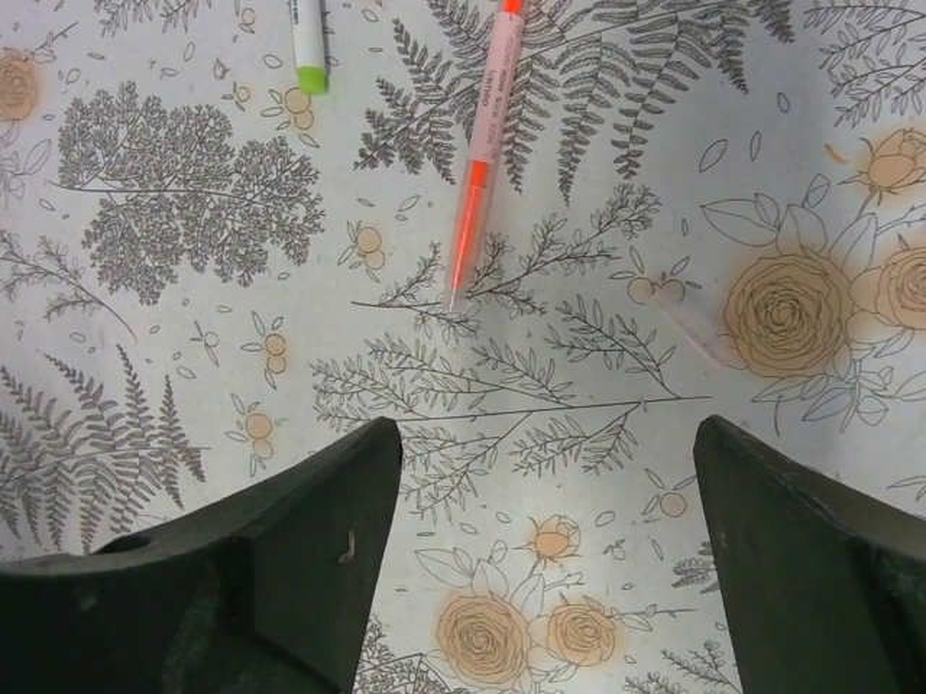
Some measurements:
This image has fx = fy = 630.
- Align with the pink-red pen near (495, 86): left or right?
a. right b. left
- b. left
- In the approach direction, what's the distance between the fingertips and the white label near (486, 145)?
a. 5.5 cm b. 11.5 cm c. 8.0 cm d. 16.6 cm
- b. 11.5 cm
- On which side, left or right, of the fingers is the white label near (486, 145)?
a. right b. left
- b. left
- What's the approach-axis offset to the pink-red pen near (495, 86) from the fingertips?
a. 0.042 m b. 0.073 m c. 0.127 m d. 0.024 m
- c. 0.127 m
